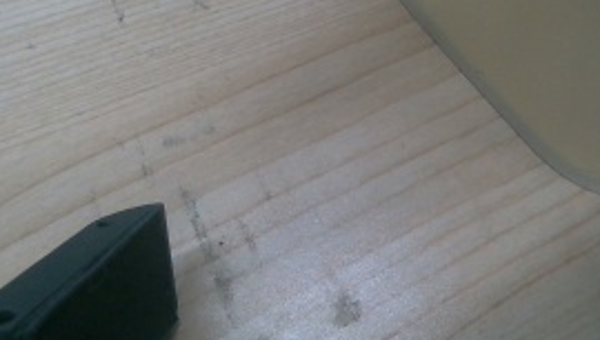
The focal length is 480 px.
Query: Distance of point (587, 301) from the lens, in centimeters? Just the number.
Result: 12.3
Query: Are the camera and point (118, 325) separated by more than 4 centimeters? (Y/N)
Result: Y
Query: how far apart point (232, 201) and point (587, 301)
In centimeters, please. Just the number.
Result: 10.4
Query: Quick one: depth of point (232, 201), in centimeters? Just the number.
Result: 14.2
